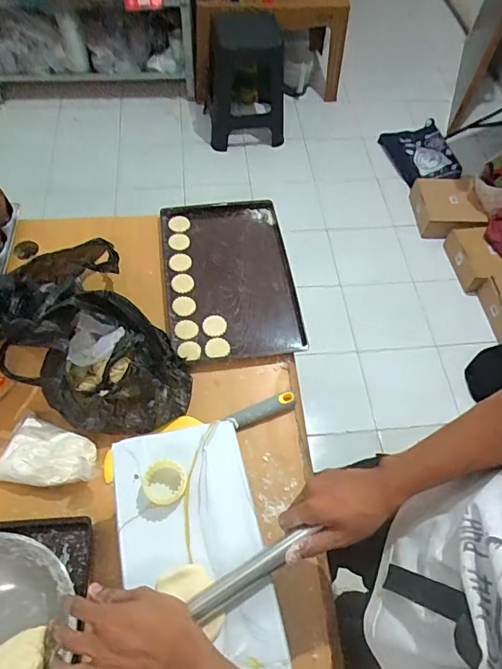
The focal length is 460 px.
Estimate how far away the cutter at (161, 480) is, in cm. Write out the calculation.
Edge pixels: (164, 459), (164, 507)
Real size parallel to the image plane ≈ 5.7 cm
Size in the image = 507 - 459 = 48 px
Distance from the camera = focal length · real size / size in the image = 460 · 5.7 / 48 = 54.6 cm
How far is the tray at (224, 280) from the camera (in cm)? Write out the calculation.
Edge pixels: (236, 202), (236, 359)
Real size parallel to the image plane ≈ 30.8 cm
Size in the image = 359 - 202 = 157 px
Distance from the camera = focal length · real size / size in the image = 460 · 30.8 / 157 = 90.2 cm
